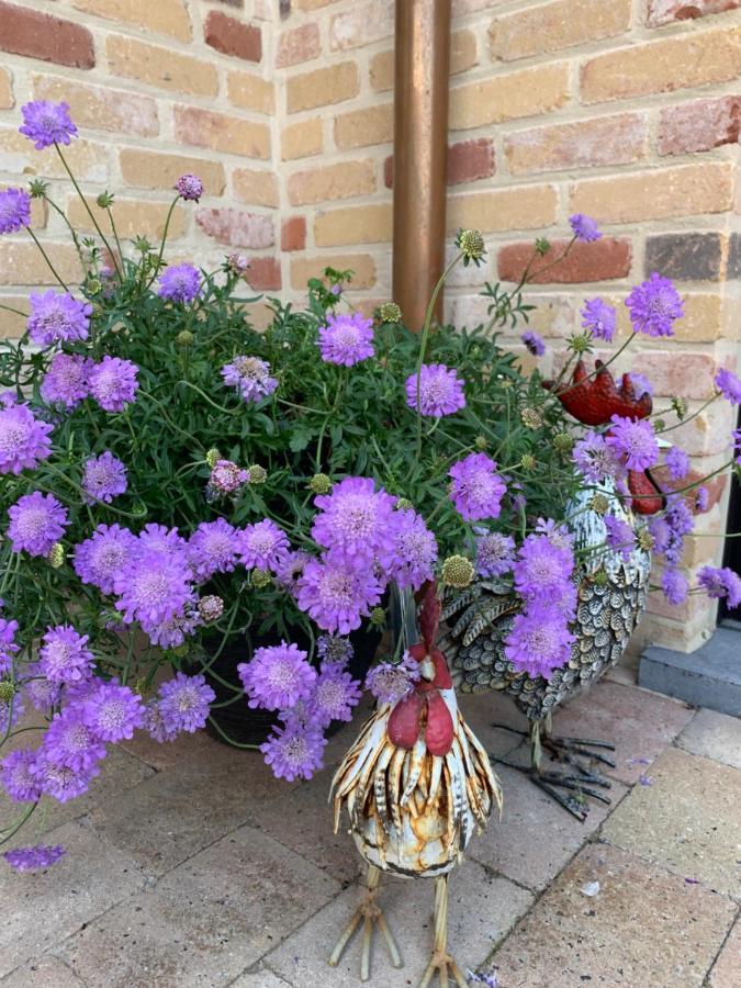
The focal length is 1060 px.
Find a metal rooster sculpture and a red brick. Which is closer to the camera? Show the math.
Metal rooster sculpture: at (593, 614), depth ≈ 136.1 cm
Red brick: at (572, 265), depth ≈ 174.2 cm
Depths: 136.1 < 174.2
Answer: metal rooster sculpture
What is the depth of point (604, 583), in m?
1.34
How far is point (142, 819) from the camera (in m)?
1.44
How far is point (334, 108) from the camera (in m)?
2.01
